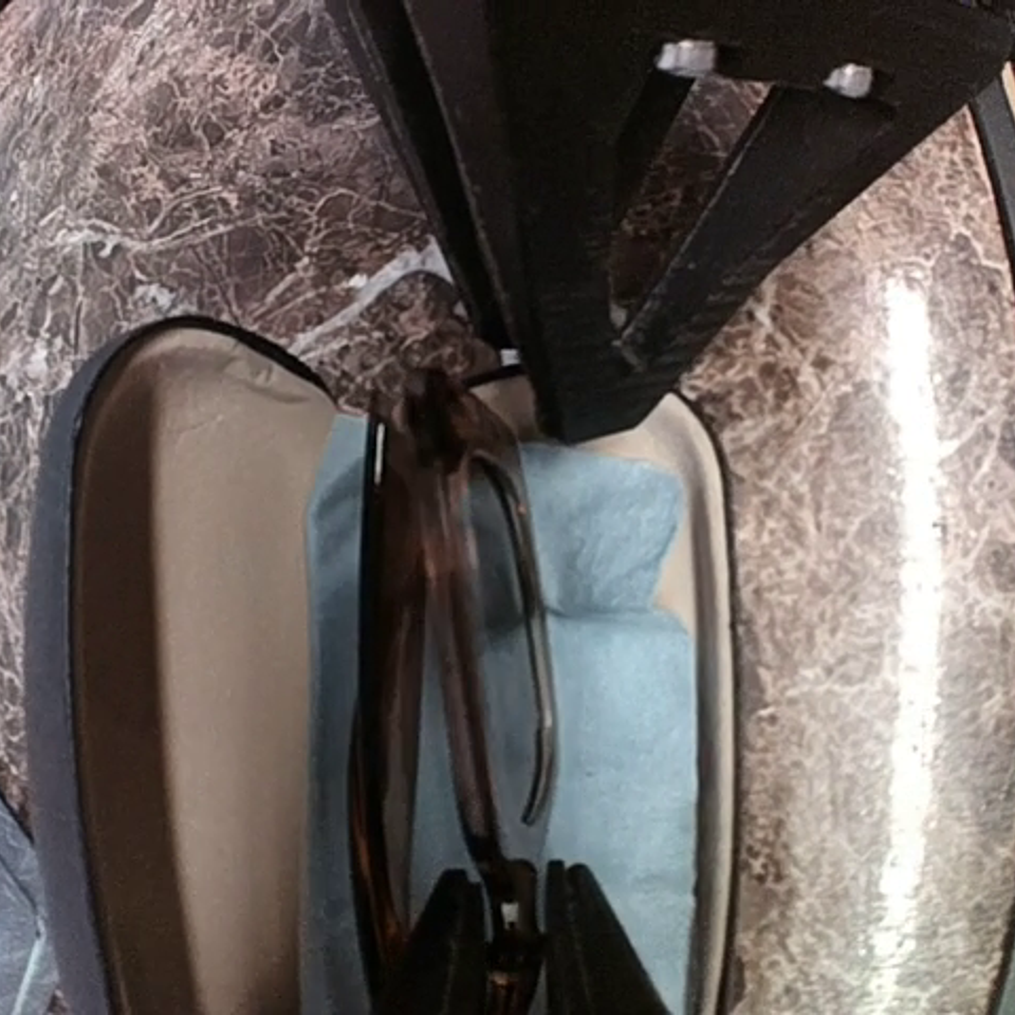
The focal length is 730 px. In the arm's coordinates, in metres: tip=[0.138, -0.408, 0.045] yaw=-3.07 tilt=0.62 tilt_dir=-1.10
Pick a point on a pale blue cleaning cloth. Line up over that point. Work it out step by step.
Pale blue cleaning cloth: at (605, 512)
Spot straight below the gripper: (551, 850)
Gap right in the image ≈ 0.010 m
Gap up in the image ≈ 0.057 m
Image right, in the arm's axes = (cos(yaw), sin(yaw)) = (cos(-3.07), sin(-3.07)) = (-0.997, -0.072)
Image up, in the arm's axes = (-sin(yaw), cos(yaw)) = (0.072, -0.997)
Move = gap right * image right + gap up * image up = 0.010 * (-0.997, -0.072) + 0.057 * (0.072, -0.997) = (-0.006, -0.058) m
New position = tip + move = (0.138, -0.408) + (-0.006, -0.058) = (0.132, -0.466) m
Distance to move = sqrt((-0.006)^2 + (-0.058)^2) = 0.058 m
Already lined up (within 0.02 m)? 0.058 >= 0.02, so no
